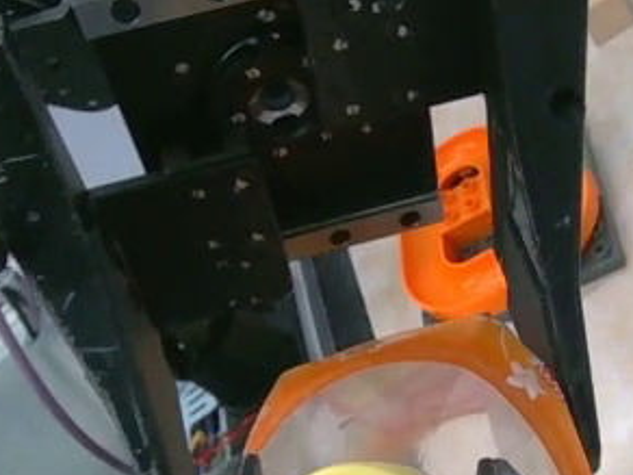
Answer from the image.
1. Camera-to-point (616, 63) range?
approx. 60 centimeters
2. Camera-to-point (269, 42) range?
approx. 22 centimeters
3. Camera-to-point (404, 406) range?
approx. 18 centimeters
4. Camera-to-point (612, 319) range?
approx. 49 centimeters
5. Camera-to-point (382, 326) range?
approx. 61 centimeters
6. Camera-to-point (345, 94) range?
approx. 22 centimeters
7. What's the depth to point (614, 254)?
approx. 50 centimeters
